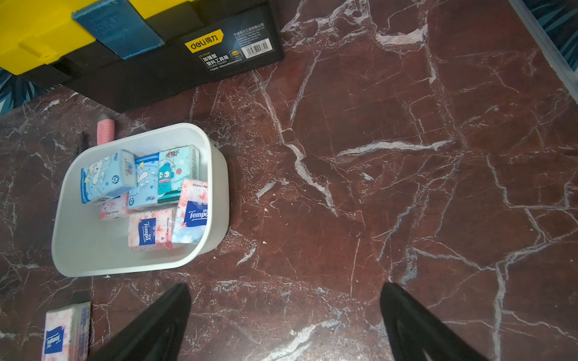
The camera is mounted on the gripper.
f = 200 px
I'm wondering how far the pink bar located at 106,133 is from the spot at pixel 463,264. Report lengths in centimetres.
56.1
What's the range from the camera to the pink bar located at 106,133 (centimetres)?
37.1
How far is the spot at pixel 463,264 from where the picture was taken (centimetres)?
21.2
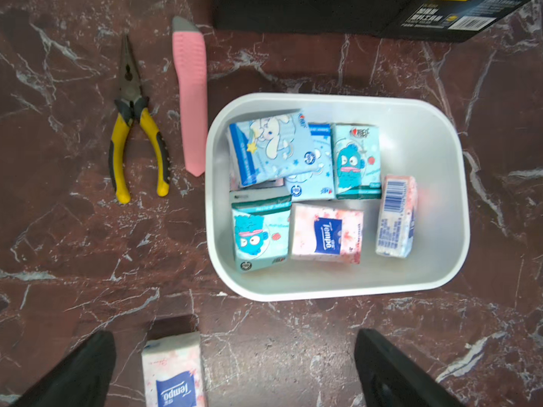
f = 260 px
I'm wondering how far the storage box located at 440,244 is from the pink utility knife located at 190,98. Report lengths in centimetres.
28.8
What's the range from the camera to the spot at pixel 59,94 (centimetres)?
22.7
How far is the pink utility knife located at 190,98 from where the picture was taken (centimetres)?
25.4
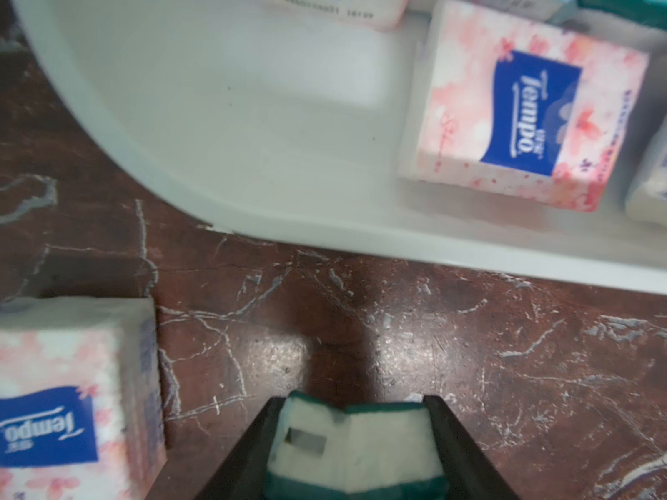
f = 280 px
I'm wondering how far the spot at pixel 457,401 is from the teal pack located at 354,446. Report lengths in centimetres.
9.3
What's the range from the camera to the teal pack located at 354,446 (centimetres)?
7.5
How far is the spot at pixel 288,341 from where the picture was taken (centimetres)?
13.4
